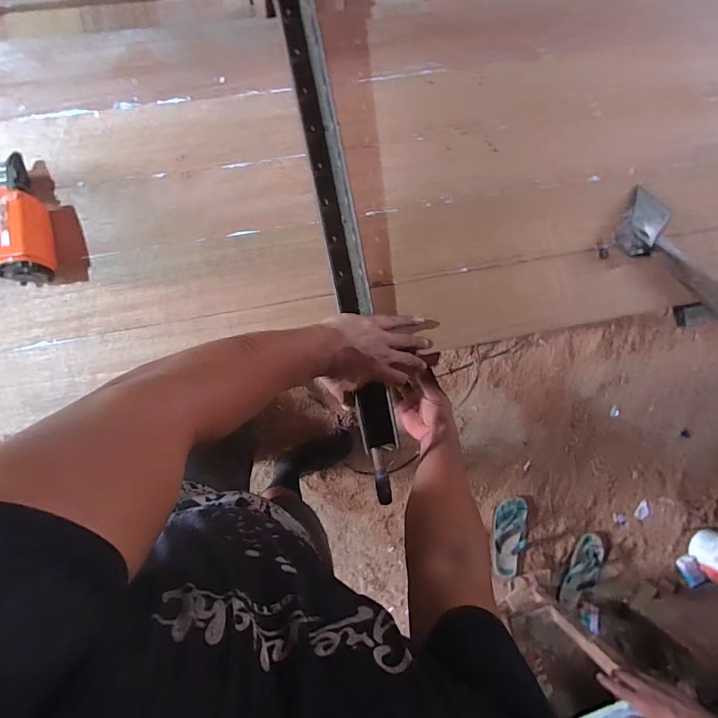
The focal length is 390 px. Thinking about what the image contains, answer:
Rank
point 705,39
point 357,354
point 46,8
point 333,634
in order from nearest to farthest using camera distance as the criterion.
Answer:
point 333,634 → point 357,354 → point 46,8 → point 705,39

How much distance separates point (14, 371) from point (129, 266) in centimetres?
21.0

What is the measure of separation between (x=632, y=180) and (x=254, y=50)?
0.63 m

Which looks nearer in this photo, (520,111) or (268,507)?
(268,507)

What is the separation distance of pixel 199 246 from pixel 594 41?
2.374 ft

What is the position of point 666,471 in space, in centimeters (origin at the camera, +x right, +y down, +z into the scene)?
(111.8, 40.8, 143.2)

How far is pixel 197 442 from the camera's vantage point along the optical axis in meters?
0.28

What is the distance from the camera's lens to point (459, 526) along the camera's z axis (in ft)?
1.70

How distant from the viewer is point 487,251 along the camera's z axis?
24.28 inches

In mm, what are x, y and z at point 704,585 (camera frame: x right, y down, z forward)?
(1089, 715, 1242)

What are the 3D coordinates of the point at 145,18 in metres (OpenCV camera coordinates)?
(-0.317, -0.504, 0.584)

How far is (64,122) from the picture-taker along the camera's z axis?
1.816 ft

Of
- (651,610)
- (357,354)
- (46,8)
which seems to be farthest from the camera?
(651,610)

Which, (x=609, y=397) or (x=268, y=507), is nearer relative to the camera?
(x=268, y=507)

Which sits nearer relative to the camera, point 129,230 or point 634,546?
point 129,230

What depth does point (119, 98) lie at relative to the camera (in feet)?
1.84

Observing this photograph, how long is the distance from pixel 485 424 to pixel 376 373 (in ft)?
3.34

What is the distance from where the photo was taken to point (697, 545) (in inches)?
52.01

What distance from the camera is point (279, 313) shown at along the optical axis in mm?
587

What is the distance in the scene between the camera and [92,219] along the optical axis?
21.89 inches

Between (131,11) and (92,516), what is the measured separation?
2.413 feet

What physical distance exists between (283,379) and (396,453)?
40.69 inches

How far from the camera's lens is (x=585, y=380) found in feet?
4.83
